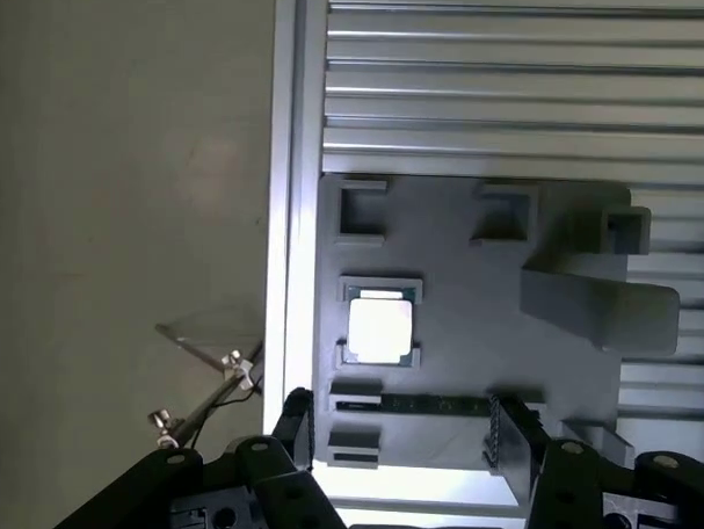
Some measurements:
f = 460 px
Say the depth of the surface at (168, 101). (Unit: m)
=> The depth is 1.183m.
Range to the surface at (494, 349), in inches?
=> About 12.4in.
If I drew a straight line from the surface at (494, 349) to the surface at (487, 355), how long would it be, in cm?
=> My estimate is 0.6cm.
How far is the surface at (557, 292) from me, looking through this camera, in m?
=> The surface at (557, 292) sits about 0.239m away.
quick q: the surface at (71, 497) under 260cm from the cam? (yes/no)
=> Yes
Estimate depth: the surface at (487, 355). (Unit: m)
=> That's 0.314m.
